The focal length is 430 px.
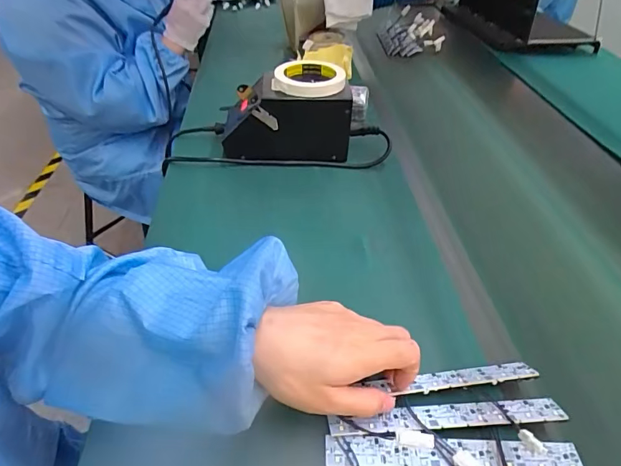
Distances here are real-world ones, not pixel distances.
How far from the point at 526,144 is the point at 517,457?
1.962ft

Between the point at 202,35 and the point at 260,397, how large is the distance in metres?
0.909

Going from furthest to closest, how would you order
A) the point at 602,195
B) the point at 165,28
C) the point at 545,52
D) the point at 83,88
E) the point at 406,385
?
1. the point at 545,52
2. the point at 165,28
3. the point at 83,88
4. the point at 602,195
5. the point at 406,385

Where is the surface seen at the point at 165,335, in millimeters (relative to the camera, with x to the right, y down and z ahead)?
(-106, 75, 315)

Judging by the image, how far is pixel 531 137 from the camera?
796 millimetres

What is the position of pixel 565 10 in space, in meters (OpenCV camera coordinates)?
(1.022, -0.888, 1.721)

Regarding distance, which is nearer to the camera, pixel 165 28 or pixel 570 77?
pixel 165 28

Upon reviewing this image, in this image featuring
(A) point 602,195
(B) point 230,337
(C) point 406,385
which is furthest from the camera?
(A) point 602,195

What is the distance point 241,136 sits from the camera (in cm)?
63.3

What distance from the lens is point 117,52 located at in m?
0.918

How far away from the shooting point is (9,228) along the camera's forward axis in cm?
34.2

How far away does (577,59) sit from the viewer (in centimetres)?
113.6

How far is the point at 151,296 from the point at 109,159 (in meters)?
0.815

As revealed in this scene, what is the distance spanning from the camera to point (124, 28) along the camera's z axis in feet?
3.066

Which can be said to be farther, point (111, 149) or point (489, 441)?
point (111, 149)

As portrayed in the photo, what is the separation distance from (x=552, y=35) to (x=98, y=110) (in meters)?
1.128

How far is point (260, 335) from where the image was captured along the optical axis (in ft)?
1.032

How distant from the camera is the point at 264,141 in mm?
631

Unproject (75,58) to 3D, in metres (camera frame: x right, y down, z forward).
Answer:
(-0.464, -0.343, 0.850)

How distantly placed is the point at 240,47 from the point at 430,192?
2.453 ft

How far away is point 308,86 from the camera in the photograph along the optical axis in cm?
59.0

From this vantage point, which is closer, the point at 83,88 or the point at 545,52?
the point at 83,88

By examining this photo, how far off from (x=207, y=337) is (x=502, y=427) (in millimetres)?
242
